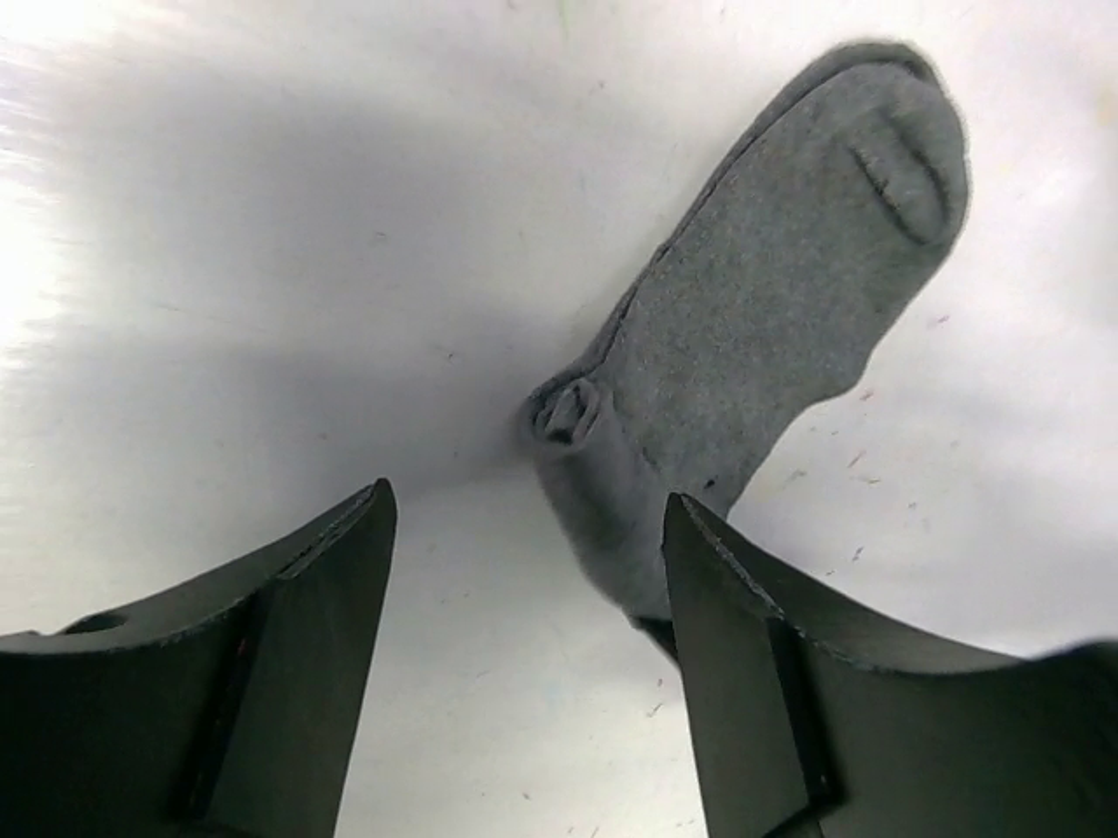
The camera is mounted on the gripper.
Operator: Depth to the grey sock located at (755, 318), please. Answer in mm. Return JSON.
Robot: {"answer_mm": 207}
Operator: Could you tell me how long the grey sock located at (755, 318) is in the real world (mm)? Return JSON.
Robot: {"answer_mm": 173}
